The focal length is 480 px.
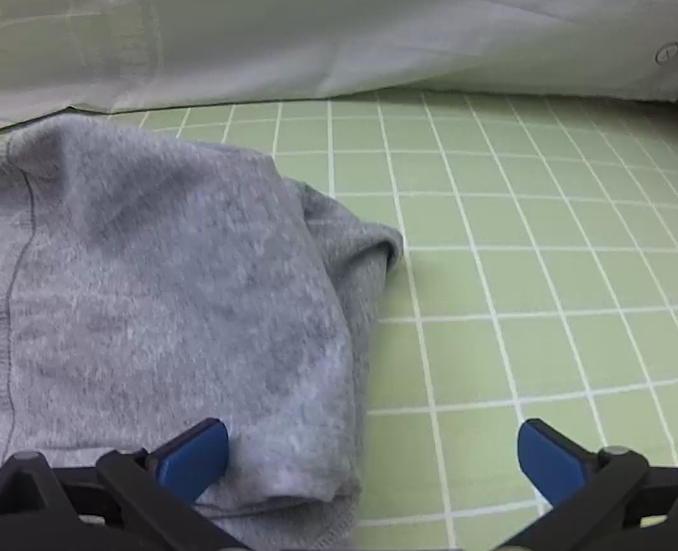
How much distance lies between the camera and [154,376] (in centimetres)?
16.6

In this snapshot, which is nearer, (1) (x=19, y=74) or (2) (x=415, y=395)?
(2) (x=415, y=395)

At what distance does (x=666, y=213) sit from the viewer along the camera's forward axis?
0.280 m

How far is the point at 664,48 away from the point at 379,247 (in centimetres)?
31.6

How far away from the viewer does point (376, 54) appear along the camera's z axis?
1.077ft

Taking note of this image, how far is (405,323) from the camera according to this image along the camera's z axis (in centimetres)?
21.8

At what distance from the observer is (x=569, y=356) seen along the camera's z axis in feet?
0.670

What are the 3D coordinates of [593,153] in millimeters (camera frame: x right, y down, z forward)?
(196, -99, 323)

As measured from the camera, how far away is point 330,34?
0.322 m

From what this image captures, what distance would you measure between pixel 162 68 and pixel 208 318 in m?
0.274

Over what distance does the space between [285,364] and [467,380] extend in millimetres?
88

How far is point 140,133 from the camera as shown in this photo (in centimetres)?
16.7

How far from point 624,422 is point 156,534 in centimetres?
19.9

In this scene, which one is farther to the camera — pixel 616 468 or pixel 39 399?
pixel 39 399

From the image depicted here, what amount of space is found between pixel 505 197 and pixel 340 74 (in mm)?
161

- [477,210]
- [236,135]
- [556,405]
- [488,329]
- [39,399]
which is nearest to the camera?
[39,399]

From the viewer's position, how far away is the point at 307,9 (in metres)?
0.304

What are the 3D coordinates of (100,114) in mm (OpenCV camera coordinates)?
(-212, -143, 363)

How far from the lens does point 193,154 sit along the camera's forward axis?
0.535ft

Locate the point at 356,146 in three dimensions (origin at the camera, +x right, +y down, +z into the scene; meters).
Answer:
(0.011, -0.088, 0.314)

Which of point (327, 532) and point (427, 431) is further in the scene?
point (427, 431)

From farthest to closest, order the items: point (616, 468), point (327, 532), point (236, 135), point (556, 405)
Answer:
point (236, 135) → point (556, 405) → point (327, 532) → point (616, 468)

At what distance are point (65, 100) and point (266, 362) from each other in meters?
0.351
